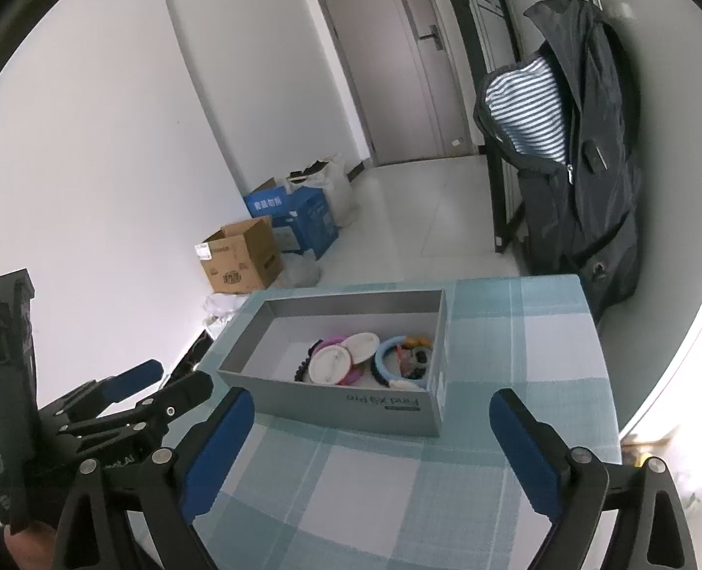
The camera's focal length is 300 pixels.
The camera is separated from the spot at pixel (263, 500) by nineteen centimetres.
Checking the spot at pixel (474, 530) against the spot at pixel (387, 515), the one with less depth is the spot at pixel (474, 530).
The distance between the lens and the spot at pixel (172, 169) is ninety-six centimetres.
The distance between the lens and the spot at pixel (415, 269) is one hundred ten centimetres.
